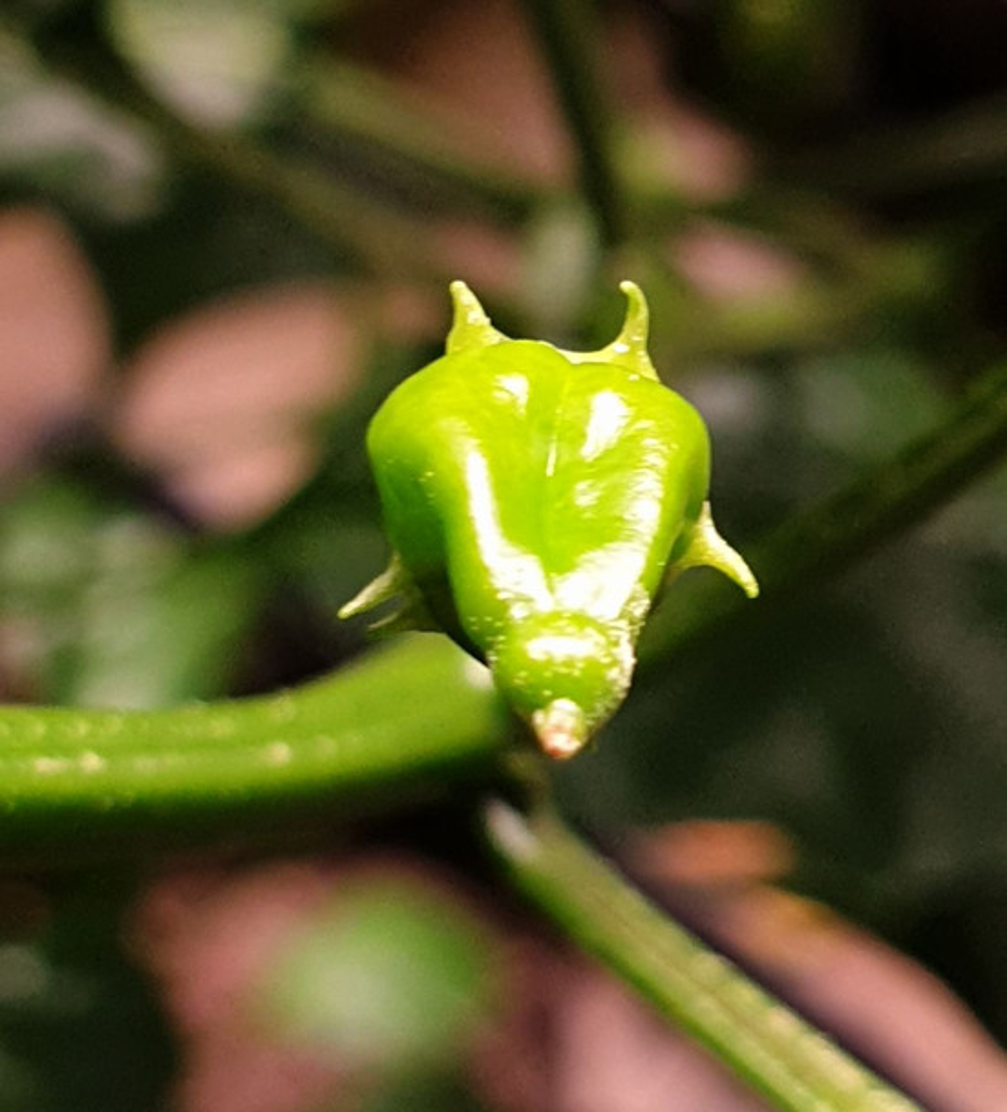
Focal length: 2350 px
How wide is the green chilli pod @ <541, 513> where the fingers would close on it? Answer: 1 cm
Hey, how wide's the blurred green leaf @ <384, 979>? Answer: 2 cm
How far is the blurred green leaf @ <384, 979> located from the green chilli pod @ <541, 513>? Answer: 10 cm
